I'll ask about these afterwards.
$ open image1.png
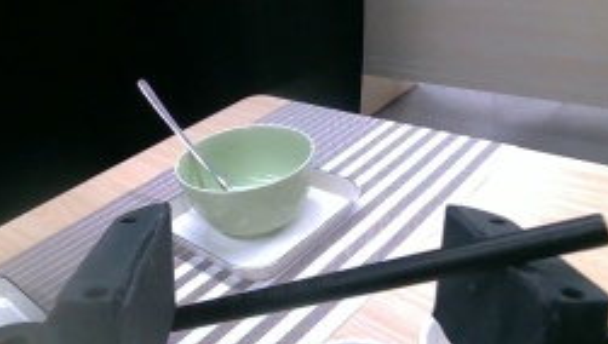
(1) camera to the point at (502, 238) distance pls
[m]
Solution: 0.082
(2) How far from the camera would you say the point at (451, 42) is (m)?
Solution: 1.757
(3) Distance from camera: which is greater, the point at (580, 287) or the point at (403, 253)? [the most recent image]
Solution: point at (403, 253)
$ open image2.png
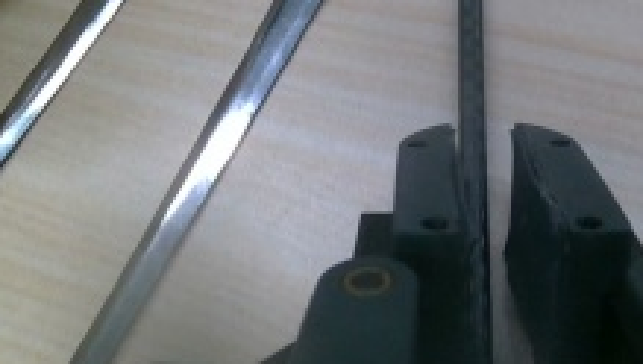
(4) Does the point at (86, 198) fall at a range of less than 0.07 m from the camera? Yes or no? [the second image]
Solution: No.
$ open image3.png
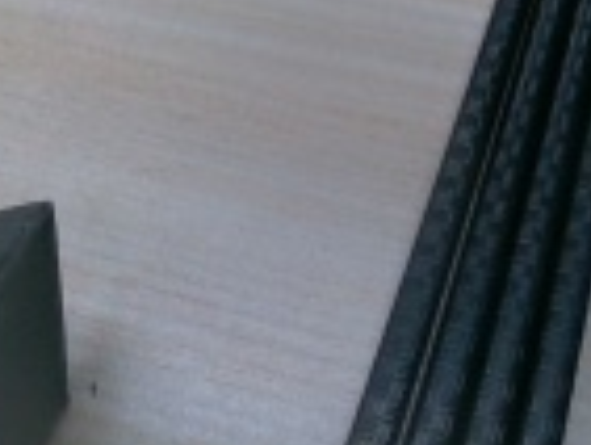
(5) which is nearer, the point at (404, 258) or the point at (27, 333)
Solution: point at (27, 333)
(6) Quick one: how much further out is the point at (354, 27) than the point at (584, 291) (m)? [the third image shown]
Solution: 0.022
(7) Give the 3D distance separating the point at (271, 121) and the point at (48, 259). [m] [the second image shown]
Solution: 0.047
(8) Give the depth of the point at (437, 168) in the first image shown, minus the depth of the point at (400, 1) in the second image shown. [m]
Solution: 0.399
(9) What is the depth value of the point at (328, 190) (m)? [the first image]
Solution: 0.508
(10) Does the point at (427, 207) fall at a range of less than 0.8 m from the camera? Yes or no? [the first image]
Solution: Yes.
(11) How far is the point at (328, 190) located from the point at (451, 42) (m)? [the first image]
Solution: 1.393
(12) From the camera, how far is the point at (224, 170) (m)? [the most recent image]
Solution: 0.120
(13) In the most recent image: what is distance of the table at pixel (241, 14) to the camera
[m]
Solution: 0.132
